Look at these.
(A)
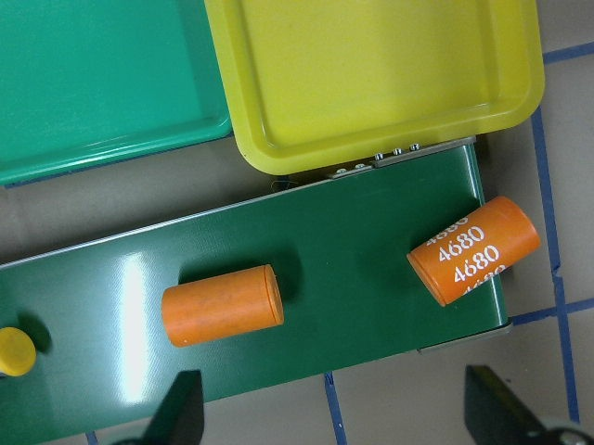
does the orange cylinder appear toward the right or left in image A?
Right

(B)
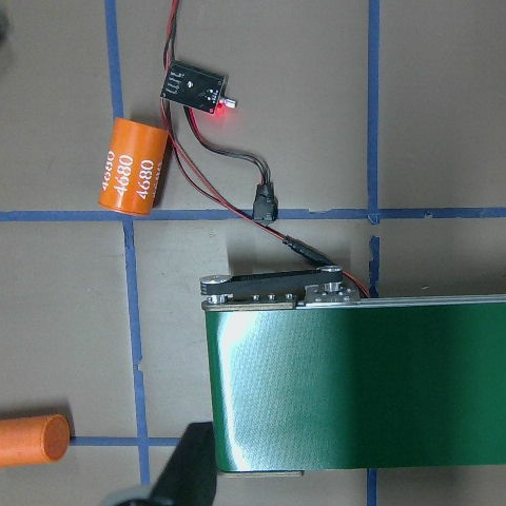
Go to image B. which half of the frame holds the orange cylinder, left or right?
Left

